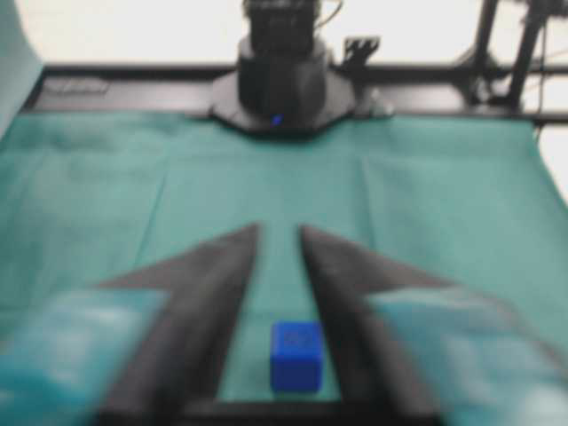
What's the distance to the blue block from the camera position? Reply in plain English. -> The distance between the lens and the blue block is 16.2 in.
